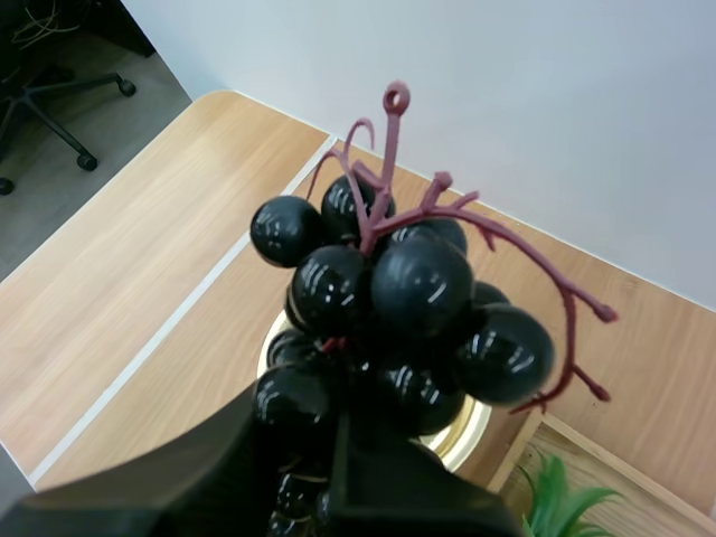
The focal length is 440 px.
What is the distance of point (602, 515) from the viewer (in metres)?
0.289

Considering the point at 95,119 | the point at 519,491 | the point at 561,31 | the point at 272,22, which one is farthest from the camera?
the point at 95,119

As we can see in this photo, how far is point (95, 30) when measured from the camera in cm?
205.0

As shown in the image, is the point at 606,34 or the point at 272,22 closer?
the point at 606,34

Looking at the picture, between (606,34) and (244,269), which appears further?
(244,269)

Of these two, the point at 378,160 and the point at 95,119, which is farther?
the point at 95,119

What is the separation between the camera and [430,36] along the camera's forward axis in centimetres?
30.2

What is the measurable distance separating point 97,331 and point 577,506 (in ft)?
1.474

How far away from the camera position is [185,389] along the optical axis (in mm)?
397

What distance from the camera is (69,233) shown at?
1.703 feet

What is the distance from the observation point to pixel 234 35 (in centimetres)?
46.6

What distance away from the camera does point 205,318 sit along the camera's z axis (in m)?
0.429

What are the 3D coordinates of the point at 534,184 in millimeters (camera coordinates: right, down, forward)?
(142, -73, 358)

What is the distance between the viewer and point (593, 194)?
32.4 centimetres

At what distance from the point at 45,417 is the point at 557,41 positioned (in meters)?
0.520

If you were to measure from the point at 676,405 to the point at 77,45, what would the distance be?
8.625 ft

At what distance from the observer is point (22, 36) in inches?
77.69

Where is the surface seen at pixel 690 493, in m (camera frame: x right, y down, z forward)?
(0.223, 0.151, 0.293)

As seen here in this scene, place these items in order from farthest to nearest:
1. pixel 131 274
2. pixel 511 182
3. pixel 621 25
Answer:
pixel 131 274 → pixel 511 182 → pixel 621 25

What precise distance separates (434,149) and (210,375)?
0.295 m

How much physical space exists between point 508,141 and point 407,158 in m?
0.131

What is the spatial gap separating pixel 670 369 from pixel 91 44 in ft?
8.357

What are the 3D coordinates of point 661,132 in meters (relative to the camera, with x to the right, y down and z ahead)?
(0.174, -0.081, 0.250)
